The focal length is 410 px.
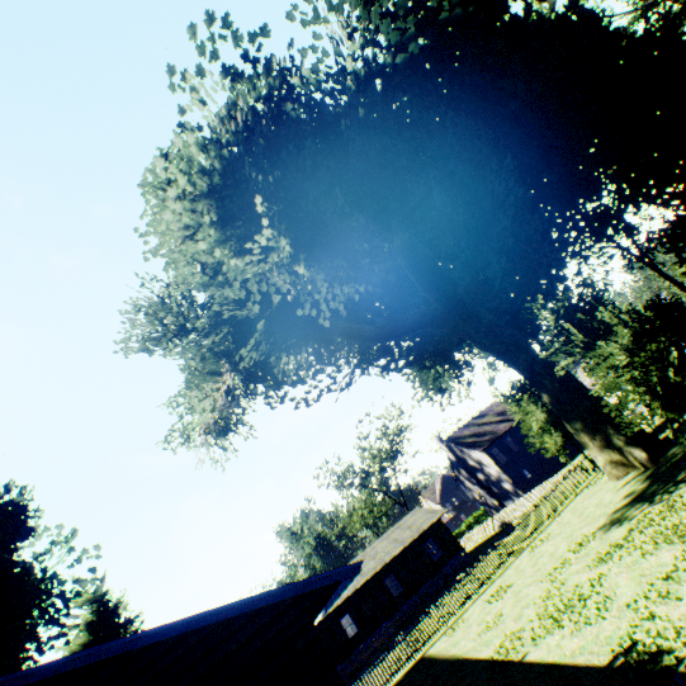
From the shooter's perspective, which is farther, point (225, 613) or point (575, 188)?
point (575, 188)

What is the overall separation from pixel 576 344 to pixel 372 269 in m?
17.9

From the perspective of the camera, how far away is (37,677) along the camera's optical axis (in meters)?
6.64

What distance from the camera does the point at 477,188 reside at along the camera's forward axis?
22.6 meters

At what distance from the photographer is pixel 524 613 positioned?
1610cm

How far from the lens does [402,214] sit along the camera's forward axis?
22666 mm

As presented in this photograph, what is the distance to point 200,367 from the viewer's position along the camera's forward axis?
3030cm

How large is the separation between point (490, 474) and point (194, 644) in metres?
51.0

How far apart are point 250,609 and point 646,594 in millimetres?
9749

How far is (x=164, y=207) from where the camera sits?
63.6 ft

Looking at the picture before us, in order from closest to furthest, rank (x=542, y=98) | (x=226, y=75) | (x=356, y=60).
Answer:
(x=356, y=60), (x=542, y=98), (x=226, y=75)

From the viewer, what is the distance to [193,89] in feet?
80.8

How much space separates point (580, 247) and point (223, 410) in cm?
3266

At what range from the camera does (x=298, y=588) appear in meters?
7.69

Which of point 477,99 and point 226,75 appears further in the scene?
point 226,75

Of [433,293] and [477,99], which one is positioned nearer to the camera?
[477,99]

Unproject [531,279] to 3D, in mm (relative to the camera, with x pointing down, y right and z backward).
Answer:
(-3421, 9869, -21464)

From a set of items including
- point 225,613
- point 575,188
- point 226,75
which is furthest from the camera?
point 226,75

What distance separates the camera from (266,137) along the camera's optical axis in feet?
75.4

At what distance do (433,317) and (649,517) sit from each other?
601 inches

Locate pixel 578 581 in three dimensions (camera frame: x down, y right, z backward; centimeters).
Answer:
(812, 807, -1469)

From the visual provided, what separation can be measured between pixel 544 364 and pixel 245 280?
62.2ft

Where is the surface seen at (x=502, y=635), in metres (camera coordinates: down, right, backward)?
(10.69, 5.83, -15.74)
